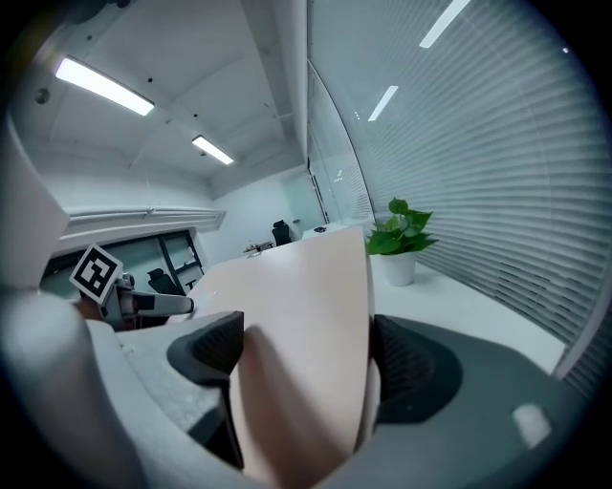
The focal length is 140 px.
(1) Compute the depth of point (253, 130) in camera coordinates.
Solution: Point (253, 130) sits about 113.0 in away.
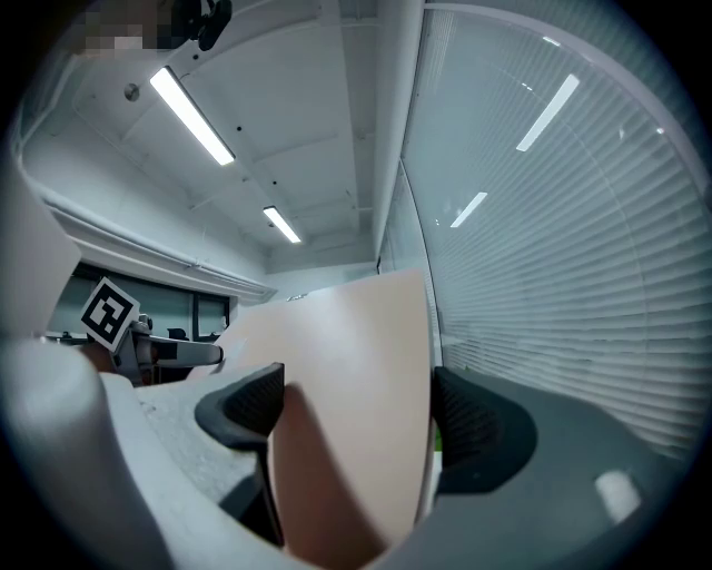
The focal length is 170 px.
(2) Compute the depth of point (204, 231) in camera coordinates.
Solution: Point (204, 231) sits about 96.6 in away.
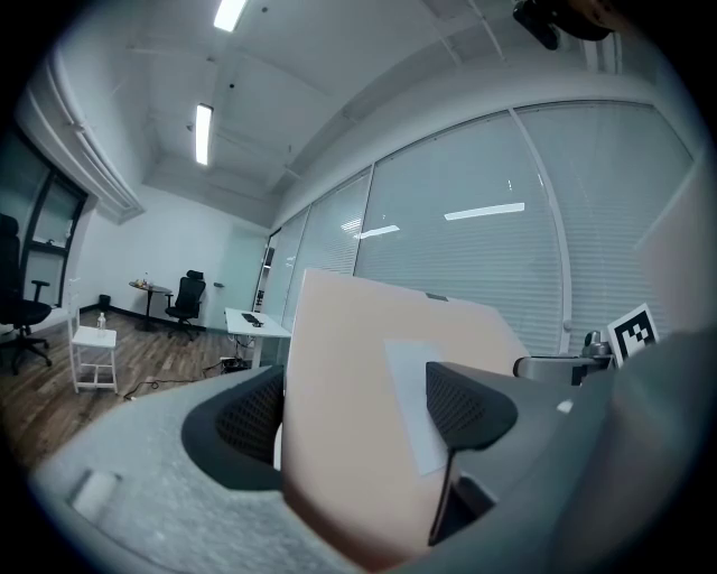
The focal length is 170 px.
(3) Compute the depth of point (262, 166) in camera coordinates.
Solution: Point (262, 166) sits about 109.7 in away.
